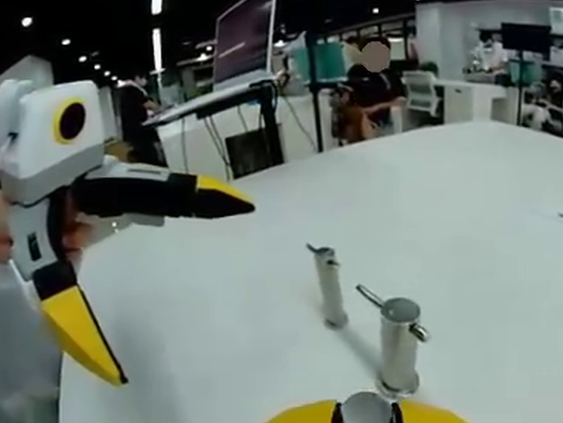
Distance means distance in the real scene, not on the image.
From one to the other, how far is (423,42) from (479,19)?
1.174 metres

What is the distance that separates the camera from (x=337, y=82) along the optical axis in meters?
1.763

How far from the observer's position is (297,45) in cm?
180.8

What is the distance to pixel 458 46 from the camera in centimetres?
433.6

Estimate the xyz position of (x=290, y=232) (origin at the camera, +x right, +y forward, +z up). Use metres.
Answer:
(0.011, 0.370, -0.025)

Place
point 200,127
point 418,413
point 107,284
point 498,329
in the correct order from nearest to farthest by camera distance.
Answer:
1. point 418,413
2. point 498,329
3. point 107,284
4. point 200,127

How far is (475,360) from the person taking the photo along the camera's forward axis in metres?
0.157

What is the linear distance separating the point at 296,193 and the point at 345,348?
31.3cm

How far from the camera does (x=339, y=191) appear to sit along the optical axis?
1.497 ft

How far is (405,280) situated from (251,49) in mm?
638

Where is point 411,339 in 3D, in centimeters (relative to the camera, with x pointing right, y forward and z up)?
(6.1, 13.2, -6.1)

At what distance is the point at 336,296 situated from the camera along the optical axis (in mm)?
207

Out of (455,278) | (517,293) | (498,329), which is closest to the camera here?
(498,329)

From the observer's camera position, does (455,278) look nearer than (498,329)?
No

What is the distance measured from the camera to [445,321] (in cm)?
19.5

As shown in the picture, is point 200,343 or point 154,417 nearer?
point 154,417

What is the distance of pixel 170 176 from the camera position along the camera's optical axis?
223 millimetres

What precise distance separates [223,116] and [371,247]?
1863 mm

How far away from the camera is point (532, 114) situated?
297.9 cm

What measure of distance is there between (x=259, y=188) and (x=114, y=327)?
0.330 metres

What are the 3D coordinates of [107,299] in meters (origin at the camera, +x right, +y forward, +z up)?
(-0.217, 0.327, -0.093)

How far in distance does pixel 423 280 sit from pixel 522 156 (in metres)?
0.495

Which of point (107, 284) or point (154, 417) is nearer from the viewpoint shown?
point (154, 417)
